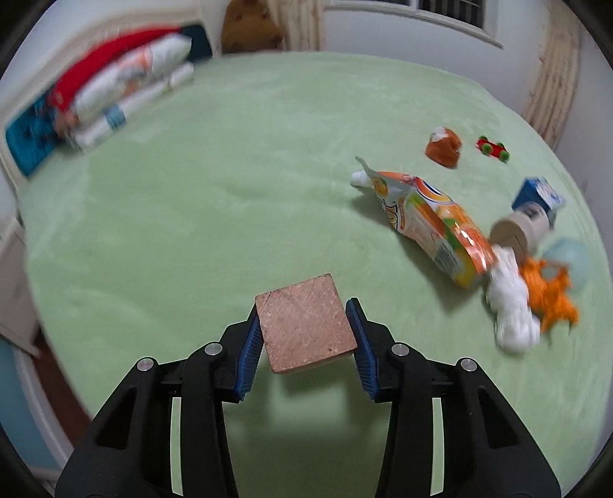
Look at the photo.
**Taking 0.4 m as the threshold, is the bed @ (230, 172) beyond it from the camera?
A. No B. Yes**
A

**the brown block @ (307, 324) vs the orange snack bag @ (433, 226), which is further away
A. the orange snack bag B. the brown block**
A

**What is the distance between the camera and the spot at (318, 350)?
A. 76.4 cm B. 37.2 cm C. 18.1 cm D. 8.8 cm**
D

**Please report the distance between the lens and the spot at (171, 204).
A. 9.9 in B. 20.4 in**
A

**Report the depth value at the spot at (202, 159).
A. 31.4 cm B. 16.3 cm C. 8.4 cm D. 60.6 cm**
A

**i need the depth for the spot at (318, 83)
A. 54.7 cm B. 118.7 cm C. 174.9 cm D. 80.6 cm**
A

